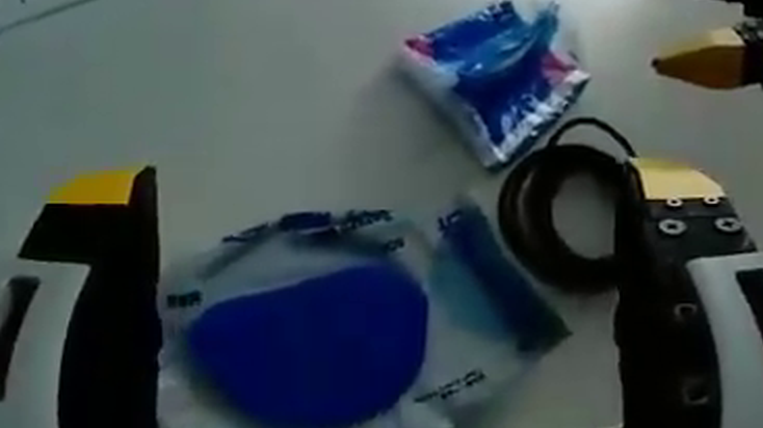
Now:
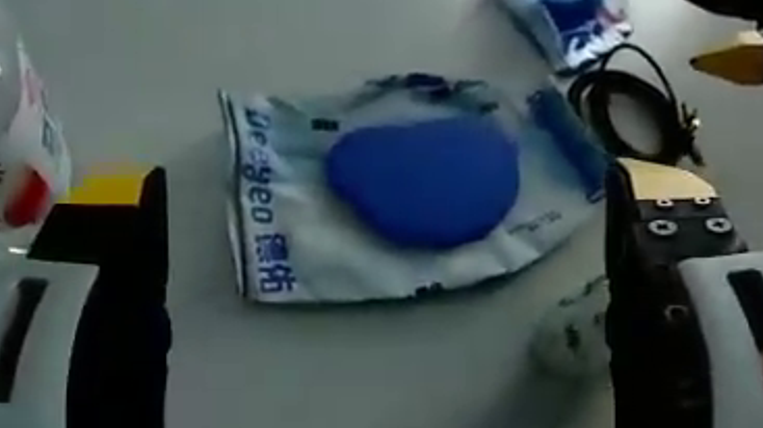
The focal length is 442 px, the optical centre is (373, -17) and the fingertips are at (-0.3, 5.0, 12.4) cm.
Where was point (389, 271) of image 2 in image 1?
out of view
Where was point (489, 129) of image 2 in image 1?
[392, 275]
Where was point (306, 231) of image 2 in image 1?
[172, 418]
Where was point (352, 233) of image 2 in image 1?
[221, 424]
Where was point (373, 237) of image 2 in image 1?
[246, 427]
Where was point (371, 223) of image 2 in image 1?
[243, 411]
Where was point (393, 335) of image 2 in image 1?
out of view
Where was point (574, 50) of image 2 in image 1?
[511, 131]
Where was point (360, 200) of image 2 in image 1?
[228, 389]
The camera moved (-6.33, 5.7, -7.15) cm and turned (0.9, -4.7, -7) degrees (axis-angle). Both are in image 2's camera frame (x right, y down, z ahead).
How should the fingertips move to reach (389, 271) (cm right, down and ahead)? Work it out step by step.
Same point in image 1: out of view, so can't triangulate
Estimated depth ≈ 16.8 cm
Right of the camera ≈ 0.7 cm
Down from the camera ≈ 12.9 cm
From the fingertips = (right, down, depth) - fingertips = (0.7, 12.9, 16.8) - (-0.3, 5.0, 12.4) = (1.0, 7.9, 4.4) cm
Between the fingers? no
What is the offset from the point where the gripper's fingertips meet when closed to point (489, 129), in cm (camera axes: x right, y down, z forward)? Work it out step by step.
Same point in image 1: (392, 275)
Lens distortion: too large to triangulate
Estimated depth ≈ 24.4 cm
Right of the camera ≈ 6.8 cm
Down from the camera ≈ 8.6 cm
From the fingertips = (right, down, depth) - fingertips = (6.8, 8.6, 24.4) - (-0.3, 5.0, 12.4) = (7.1, 3.6, 12.0) cm
Between the fingers? no
